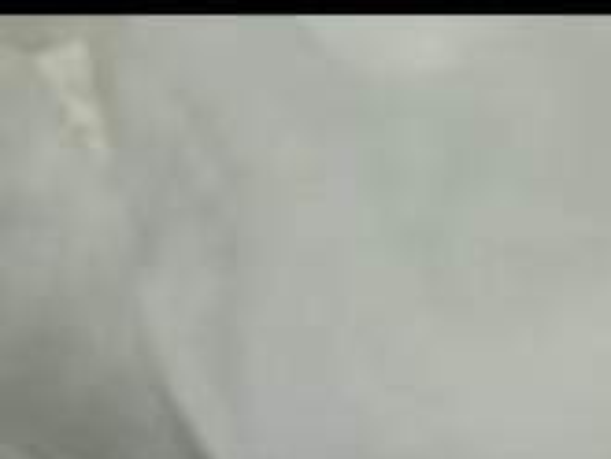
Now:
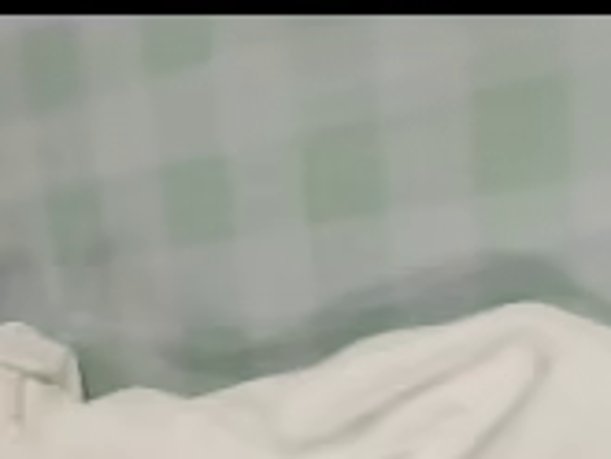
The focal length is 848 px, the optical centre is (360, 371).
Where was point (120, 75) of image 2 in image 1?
out of view
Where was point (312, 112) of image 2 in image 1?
out of view
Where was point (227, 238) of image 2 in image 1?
out of view
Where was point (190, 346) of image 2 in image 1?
out of view
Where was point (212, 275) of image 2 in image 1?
out of view
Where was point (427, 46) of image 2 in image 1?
out of view
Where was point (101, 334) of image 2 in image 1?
out of view
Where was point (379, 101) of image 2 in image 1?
out of view
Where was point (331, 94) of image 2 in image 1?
out of view
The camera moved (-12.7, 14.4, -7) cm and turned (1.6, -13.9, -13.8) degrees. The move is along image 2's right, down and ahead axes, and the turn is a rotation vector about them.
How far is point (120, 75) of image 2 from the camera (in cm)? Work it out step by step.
In image 1: out of view, so can't triangulate
Depth by eye ≈ 40.6 cm
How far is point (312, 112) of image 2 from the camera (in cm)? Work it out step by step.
In image 1: out of view, so can't triangulate
Depth by eye ≈ 36.3 cm
